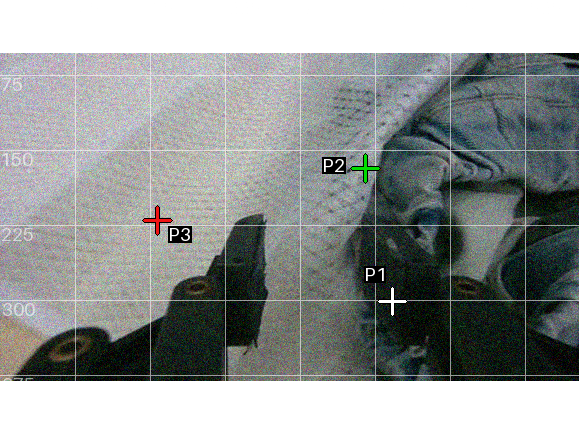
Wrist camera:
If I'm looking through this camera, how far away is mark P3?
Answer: ~17.9 centimeters
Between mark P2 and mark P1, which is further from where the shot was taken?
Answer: mark P2
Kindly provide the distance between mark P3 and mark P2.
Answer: ~13.0 centimeters
